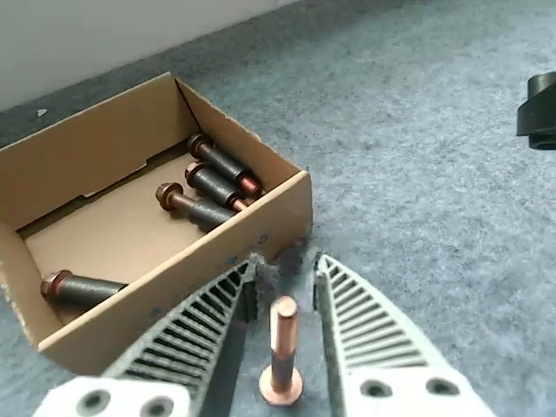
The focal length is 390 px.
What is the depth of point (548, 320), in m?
0.198
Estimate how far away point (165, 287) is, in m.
0.184
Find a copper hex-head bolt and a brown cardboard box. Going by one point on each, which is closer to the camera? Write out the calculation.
Copper hex-head bolt: pixel (281, 382), depth ≈ 17.1 cm
Brown cardboard box: pixel (82, 212), depth ≈ 27.3 cm
Compare the depths: 17.1 < 27.3
Closer to the camera: copper hex-head bolt
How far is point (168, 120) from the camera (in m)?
0.294
